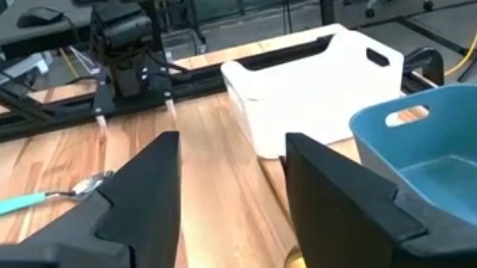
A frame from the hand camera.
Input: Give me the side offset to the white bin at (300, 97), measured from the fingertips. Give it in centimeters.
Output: Right by 10.3 cm.
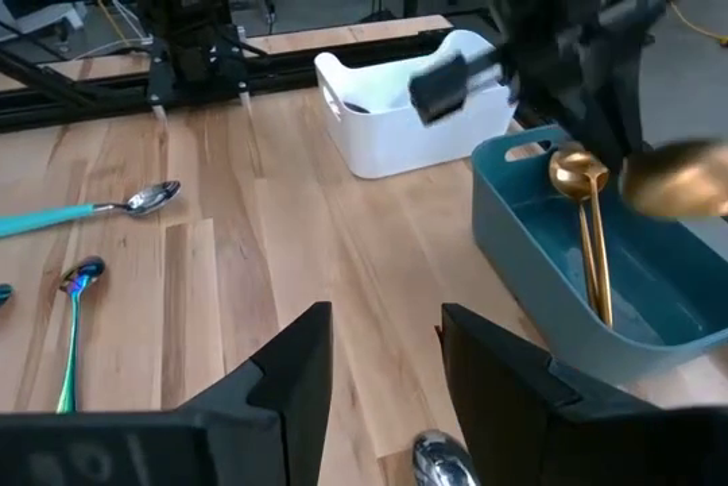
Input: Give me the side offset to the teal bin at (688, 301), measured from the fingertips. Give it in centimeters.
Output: Right by 24.8 cm.
